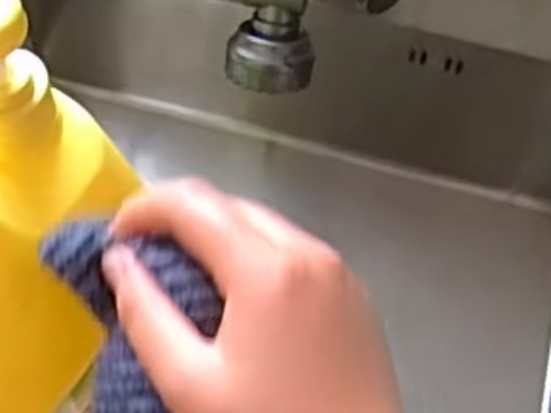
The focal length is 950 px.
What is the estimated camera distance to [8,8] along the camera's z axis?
30.0cm

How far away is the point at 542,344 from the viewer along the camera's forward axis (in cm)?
79.5

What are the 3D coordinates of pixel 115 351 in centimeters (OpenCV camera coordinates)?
(-5.6, 5.1, 33.2)

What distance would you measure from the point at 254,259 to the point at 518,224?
0.58 m

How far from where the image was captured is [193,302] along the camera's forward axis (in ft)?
1.04

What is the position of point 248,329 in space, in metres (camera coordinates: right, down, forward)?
(-0.009, 0.039, 0.298)

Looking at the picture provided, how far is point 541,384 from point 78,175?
1.751ft

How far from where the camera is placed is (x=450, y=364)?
805mm

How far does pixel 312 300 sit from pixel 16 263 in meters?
0.11

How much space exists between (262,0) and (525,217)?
42.2 cm

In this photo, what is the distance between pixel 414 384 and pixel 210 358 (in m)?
0.52

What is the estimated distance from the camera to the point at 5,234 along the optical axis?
1.074 ft

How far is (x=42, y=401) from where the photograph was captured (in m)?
0.36

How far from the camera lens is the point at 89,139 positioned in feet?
1.18

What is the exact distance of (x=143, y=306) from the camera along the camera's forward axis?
1.042 ft

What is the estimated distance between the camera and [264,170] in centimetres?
105.6

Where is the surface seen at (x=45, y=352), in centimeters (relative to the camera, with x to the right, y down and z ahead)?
(-8.7, 5.5, 35.4)
